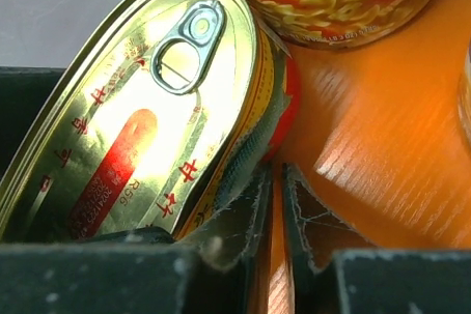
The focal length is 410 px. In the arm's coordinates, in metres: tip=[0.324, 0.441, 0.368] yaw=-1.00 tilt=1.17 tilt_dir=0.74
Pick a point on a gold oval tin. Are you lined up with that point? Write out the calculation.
Gold oval tin: at (161, 113)
Going straight down, the gripper lands at: (277, 176)
Gap right in the picture: about -0.024 m
Gap up in the picture: about 0.017 m
Picture right, in the arm's axes = (cos(yaw), sin(yaw)) = (cos(-1.00), sin(-1.00)) = (0.540, -0.841)
Picture up, in the arm's axes = (-sin(yaw), cos(yaw)) = (0.841, 0.540)
Move = gap right * picture right + gap up * picture up = -0.024 * (0.540, -0.841) + 0.017 * (0.841, 0.540) = (0.001, 0.029) m
Target = tip + move = (0.324, 0.441) + (0.001, 0.029) = (0.325, 0.470) m
Distance to move = sqrt(0.001^2 + 0.029^2) = 0.029 m
Lined up (within 0.02 m)? 0.029 >= 0.02, so no
